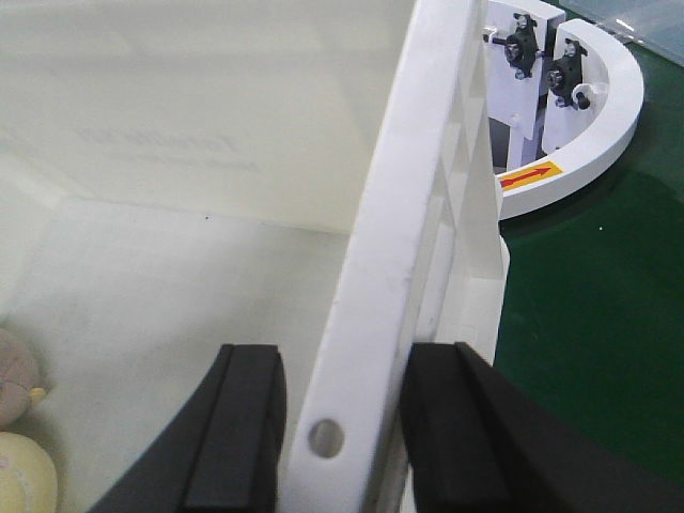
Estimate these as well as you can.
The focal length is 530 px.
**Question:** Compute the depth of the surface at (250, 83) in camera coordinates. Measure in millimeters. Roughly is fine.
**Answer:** 254 millimeters

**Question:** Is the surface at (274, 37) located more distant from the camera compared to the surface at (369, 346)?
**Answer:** yes

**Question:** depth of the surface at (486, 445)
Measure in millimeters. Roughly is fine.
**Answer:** 81 millimeters

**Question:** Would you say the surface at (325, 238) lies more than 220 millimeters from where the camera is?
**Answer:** yes

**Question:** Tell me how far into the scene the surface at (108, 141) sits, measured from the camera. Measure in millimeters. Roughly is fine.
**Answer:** 346 millimeters

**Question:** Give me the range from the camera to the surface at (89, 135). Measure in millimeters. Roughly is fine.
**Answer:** 344 millimeters

